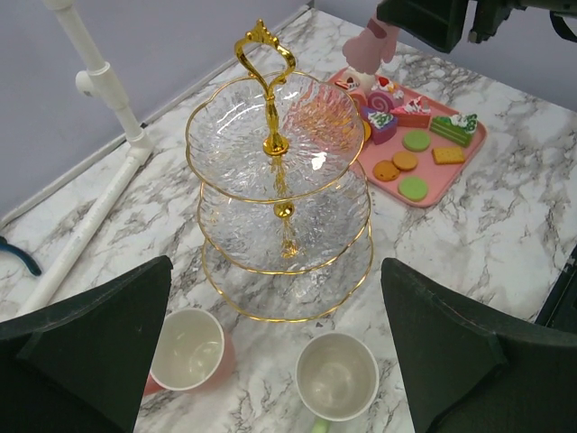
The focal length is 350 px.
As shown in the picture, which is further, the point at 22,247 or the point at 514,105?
the point at 514,105

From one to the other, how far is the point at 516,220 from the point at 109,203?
2.081 ft

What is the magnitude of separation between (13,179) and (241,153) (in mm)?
484

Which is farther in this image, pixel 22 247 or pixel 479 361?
pixel 22 247

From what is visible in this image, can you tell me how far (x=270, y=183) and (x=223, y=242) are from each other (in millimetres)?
117

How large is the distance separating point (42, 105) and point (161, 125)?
0.19 meters

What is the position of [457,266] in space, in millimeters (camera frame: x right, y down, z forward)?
(233, 64, 493)

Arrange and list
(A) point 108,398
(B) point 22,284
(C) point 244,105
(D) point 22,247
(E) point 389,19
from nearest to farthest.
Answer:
(A) point 108,398 < (E) point 389,19 < (C) point 244,105 < (B) point 22,284 < (D) point 22,247

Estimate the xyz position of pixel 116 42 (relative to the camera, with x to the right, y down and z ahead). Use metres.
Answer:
(-0.293, -0.299, 0.587)

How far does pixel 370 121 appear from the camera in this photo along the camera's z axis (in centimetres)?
59.8

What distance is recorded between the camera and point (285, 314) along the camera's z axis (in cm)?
47.5

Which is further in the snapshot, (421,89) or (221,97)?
(421,89)

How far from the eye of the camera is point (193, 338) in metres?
0.43

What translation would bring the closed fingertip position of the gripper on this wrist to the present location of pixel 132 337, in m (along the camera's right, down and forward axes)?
(-0.044, 0.019, -0.036)

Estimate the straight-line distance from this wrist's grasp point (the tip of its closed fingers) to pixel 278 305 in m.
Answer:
0.35

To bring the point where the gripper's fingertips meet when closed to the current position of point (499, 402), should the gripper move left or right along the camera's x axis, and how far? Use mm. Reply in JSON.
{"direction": "right", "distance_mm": 46}

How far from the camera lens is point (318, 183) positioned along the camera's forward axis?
0.957ft

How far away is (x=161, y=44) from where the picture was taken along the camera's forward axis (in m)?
0.65

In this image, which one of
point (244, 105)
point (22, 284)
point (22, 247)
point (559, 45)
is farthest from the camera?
point (559, 45)

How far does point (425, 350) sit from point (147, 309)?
93 mm

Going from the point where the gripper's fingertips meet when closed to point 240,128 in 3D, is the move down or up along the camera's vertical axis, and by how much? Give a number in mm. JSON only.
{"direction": "up", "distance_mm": 106}

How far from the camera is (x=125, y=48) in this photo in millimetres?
602

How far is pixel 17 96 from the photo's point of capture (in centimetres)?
51.9

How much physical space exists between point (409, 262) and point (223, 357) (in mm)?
289

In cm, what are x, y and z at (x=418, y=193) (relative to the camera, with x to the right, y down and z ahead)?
(19.9, -4.3, 55.1)

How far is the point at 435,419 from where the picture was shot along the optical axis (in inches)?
3.74

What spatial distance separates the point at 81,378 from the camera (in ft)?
0.28
